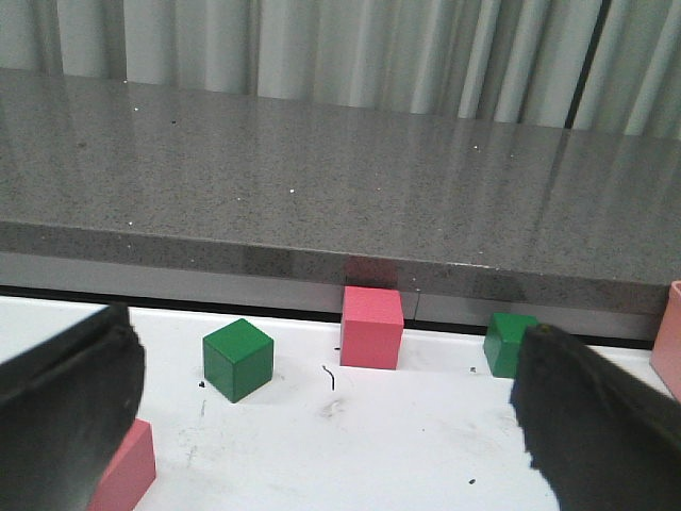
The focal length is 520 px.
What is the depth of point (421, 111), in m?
1.129
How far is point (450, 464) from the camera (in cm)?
45.0
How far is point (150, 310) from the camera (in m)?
0.592
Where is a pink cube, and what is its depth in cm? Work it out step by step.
Pixel: (372, 325)
Opposite edges: (369, 366), (375, 289)
Size in pixels = sqrt((375 - 369)**2 + (366 - 289)**2) = 77 px
True size ~ 8.0 cm
Distance = focal length * true size / size in pixels = 520 * 8.0 / 77 = 54.0 cm
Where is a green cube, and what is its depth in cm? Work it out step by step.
Pixel: (237, 350)
Opposite edges: (206, 378), (270, 337)
Size in pixels = sqrt((270 - 206)**2 + (378 - 337)**2) = 76 px
True size ~ 7.4 cm
Distance = focal length * true size / size in pixels = 520 * 7.4 / 76 = 50.6 cm
